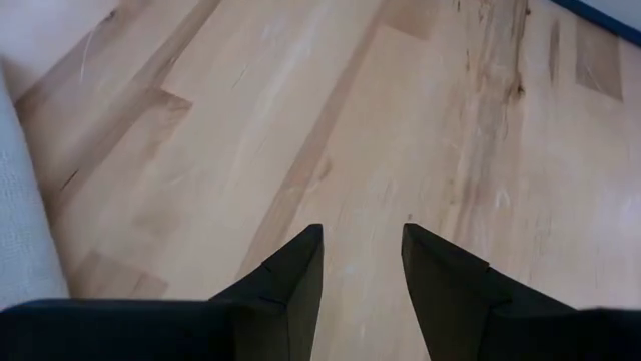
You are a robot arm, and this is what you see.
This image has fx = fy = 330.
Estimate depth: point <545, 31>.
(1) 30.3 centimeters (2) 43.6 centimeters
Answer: 1
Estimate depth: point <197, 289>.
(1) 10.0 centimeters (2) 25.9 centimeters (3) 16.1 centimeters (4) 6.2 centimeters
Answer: 3
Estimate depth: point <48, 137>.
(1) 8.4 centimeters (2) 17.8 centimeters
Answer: 2
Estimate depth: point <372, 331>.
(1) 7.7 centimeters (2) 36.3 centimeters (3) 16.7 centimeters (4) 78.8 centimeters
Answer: 3
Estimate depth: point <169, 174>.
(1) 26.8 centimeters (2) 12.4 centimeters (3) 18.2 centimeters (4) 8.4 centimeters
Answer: 3
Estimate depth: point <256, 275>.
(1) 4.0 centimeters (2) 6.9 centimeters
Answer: 2
